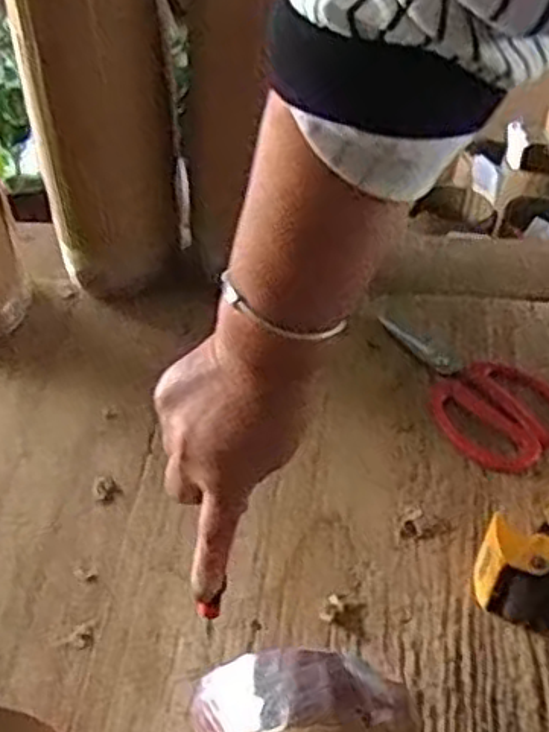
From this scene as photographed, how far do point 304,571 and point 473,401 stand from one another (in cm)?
20.3

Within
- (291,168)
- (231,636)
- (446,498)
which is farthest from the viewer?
(446,498)

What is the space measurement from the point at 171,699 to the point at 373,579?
0.159 meters

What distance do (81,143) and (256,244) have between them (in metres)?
0.308

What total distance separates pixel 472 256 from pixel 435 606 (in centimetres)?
36.9

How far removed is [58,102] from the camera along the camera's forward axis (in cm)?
65.1

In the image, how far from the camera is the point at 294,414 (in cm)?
49.8

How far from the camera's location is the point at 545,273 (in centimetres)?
82.5

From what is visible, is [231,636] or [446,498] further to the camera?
[446,498]

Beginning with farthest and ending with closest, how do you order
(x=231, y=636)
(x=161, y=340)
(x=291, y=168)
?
(x=161, y=340)
(x=231, y=636)
(x=291, y=168)

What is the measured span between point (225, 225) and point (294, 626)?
41.7 cm

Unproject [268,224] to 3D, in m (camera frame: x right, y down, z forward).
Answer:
(-0.004, -0.067, 0.436)

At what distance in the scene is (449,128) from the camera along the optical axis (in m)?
0.394

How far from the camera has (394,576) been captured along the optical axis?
61.3cm

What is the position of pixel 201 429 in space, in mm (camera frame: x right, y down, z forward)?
(-41, 36, 492)

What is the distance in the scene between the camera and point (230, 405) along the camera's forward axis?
1.571 ft

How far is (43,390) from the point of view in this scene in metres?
0.737

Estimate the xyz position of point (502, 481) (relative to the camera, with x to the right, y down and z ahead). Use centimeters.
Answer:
(16.5, 8.6, 66.6)

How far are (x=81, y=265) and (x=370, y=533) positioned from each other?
34.9 centimetres

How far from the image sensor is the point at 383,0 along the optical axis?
351 millimetres

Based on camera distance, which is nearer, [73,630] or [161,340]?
[73,630]

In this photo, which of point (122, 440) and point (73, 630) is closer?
point (73, 630)

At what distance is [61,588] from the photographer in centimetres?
60.2
